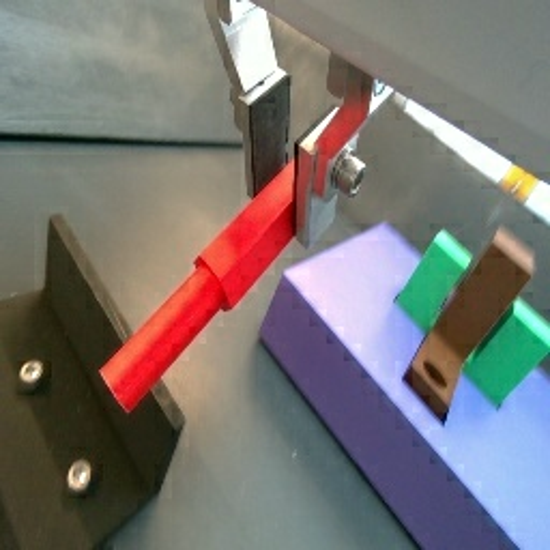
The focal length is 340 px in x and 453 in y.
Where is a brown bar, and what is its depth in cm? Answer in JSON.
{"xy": [478, 301], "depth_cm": 25.1}
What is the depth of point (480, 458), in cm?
21.5
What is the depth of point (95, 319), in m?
0.17
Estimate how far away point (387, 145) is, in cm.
49.1
